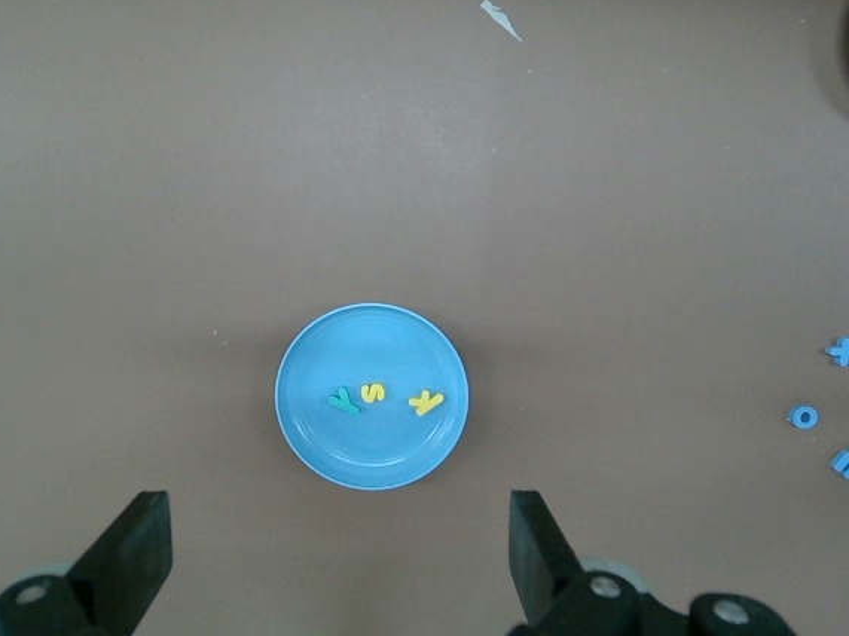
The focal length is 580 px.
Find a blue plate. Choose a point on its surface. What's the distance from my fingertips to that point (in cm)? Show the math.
Where the fingertips would meet: pixel (341, 503), depth ≈ 16.4 cm
Blue plate: pixel (378, 443), depth ≈ 61.4 cm
Forward = object depth - fingertip depth = 61.4 - 16.4 = 45.0 cm
Right of the fingertips ≈ 1.1 cm
Down from the fingertips ≈ 10.6 cm
Straight-line distance = √(forward² + right² + down²) = √(45.0² + 1.1² + 10.6²) = 46.2 cm
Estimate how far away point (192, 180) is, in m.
0.59
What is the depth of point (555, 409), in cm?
61.1
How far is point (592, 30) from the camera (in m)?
0.57
